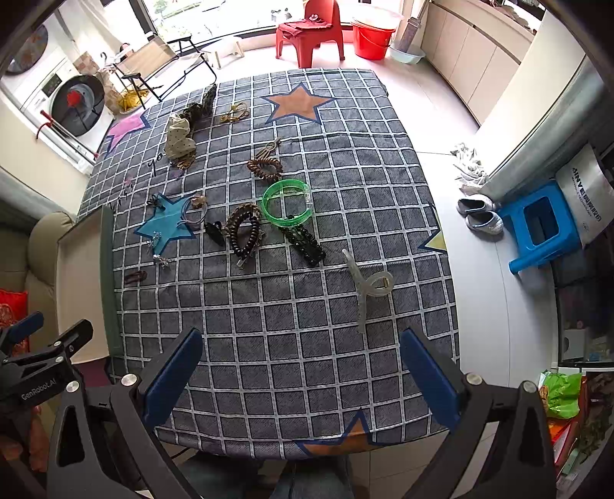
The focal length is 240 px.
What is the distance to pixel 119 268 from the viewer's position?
0.34m

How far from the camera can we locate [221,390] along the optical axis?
11.15 inches

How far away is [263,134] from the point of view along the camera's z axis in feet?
1.28

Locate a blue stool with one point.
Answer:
[541, 227]

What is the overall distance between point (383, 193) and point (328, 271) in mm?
153

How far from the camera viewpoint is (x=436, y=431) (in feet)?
0.79

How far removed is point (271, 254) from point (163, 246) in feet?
0.62

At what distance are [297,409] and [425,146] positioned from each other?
4.248 feet

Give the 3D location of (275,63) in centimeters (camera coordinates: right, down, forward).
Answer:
(-18.6, -146.6, 128.5)

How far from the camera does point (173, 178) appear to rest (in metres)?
0.38

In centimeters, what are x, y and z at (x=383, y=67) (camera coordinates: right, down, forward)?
(61.8, -144.7, 123.2)

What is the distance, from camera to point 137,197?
0.37 meters

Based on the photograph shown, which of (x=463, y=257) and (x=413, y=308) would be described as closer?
(x=413, y=308)

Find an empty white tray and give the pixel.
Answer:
(78, 268)

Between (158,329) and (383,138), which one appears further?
(383,138)

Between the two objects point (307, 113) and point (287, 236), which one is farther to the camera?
point (307, 113)

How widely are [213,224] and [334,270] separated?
0.19 metres

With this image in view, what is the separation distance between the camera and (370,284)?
0.29 metres

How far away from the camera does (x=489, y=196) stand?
88.8 centimetres

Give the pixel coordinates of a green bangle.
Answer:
(287,204)
